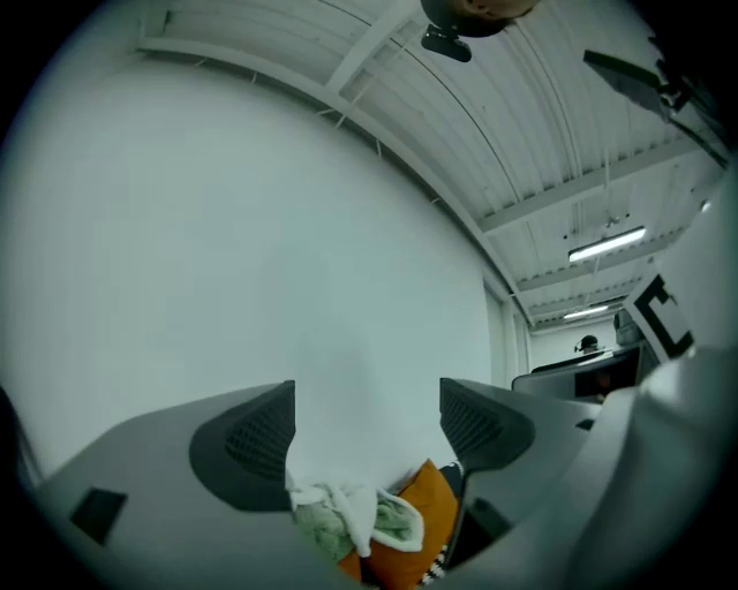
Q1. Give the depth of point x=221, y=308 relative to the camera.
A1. The camera is 48.9 cm from point x=221, y=308.

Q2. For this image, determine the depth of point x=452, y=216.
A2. It's roughly 168.0 cm from the lens.

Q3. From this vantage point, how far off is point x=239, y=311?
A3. The depth is 52.2 cm.

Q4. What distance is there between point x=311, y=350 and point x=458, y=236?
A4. ~186.7 cm

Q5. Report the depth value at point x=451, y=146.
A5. 105.3 cm or so.

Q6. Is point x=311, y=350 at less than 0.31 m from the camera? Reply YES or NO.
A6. NO

